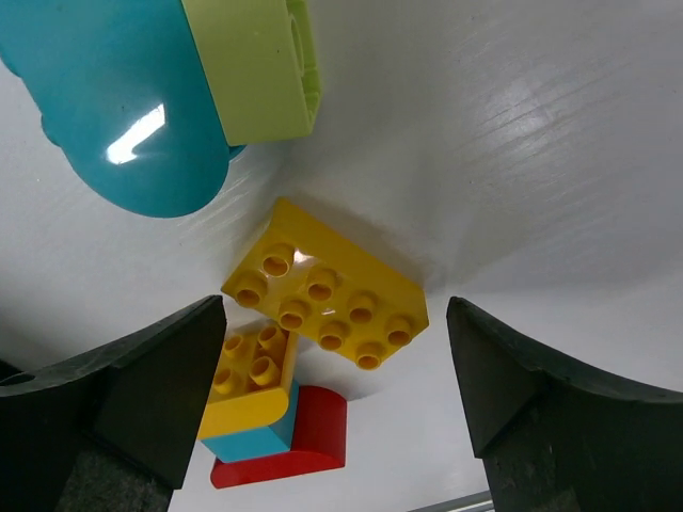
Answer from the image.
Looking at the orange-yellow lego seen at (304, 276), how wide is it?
0.035 metres or so.
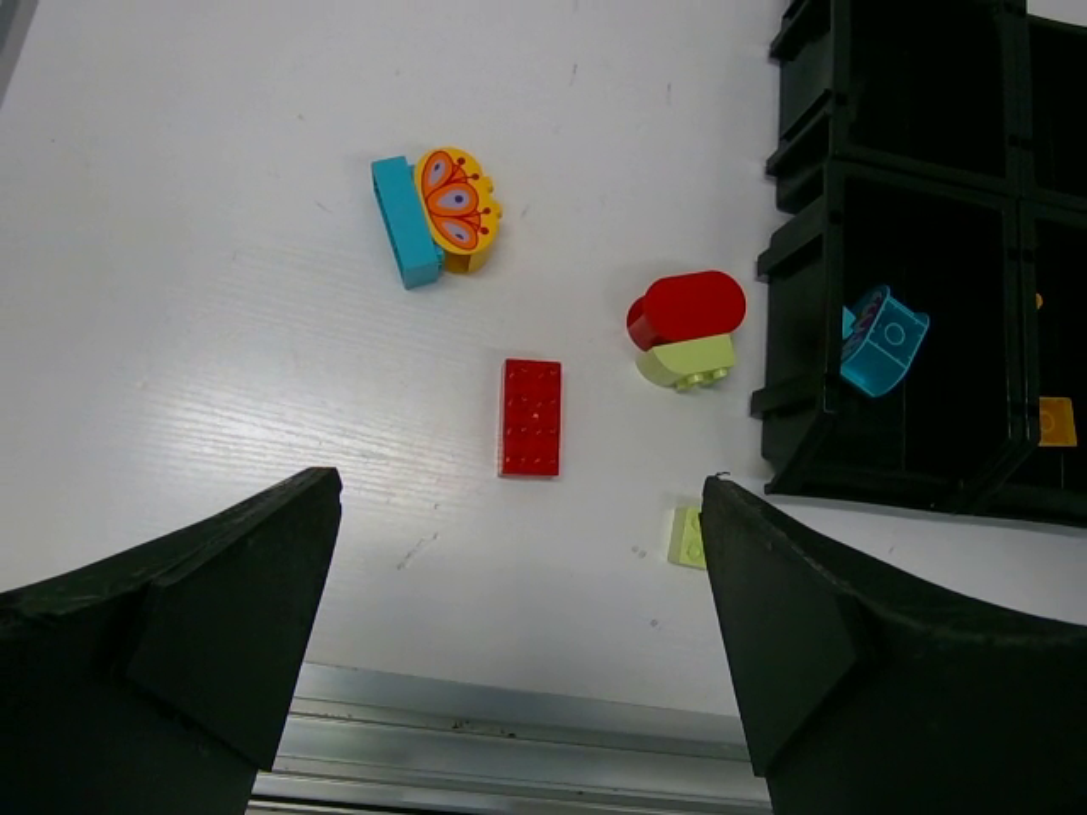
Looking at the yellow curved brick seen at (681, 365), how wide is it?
0.026 metres or so.
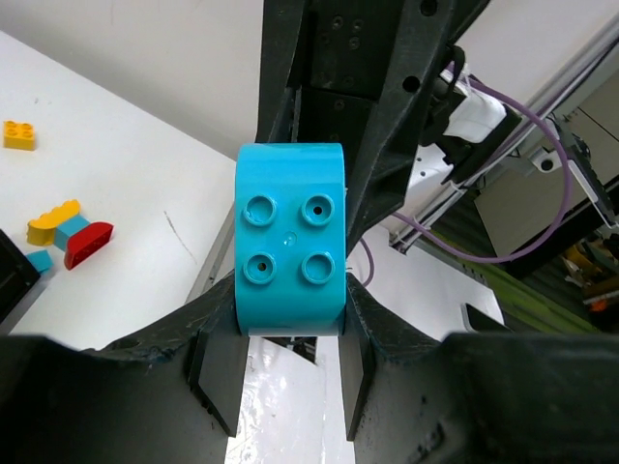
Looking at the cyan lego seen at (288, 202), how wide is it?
0.031 metres or so.
